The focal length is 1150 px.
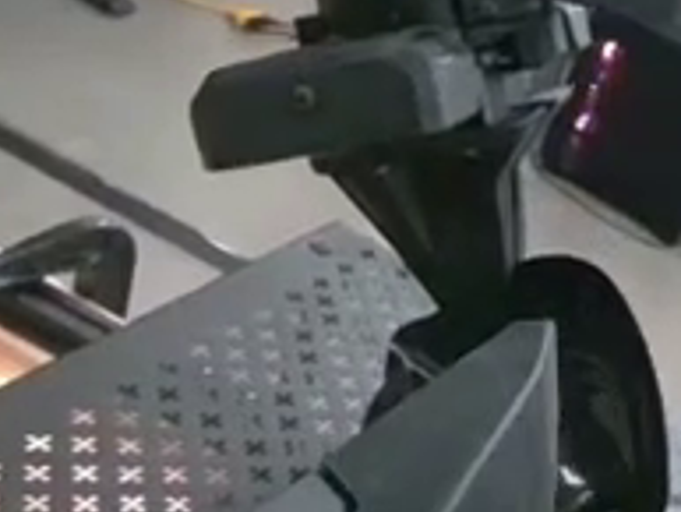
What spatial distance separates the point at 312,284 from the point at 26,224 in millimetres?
1849

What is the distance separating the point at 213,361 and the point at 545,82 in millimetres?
137

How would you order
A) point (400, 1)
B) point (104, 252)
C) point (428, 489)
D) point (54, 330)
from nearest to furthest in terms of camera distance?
point (428, 489), point (400, 1), point (54, 330), point (104, 252)

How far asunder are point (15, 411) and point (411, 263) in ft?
0.370

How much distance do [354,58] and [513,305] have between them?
0.369ft

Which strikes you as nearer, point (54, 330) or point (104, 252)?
point (54, 330)

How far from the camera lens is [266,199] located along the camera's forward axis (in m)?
2.502

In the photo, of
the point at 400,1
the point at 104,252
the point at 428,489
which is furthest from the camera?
the point at 104,252

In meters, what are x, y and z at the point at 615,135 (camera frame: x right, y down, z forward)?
(0.698, -0.304, 2.861)

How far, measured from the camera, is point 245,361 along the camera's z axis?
0.388 m

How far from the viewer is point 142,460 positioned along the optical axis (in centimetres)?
34.0

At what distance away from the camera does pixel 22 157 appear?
7.931 ft

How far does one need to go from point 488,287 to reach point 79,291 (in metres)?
0.340

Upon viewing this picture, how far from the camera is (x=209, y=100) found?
0.251 metres

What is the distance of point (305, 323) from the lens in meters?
0.414

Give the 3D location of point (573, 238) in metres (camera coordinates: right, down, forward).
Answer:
(0.550, -0.039, 2.689)

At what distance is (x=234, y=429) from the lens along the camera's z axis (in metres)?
0.358

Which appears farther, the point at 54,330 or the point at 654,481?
the point at 54,330

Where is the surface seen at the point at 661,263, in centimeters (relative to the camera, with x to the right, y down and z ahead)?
(77.1, 2.3, 269.8)

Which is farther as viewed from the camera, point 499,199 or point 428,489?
point 499,199

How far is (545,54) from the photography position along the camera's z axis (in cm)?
31.8

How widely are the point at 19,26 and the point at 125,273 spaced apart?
7.886 feet

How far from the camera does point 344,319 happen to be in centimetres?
42.2
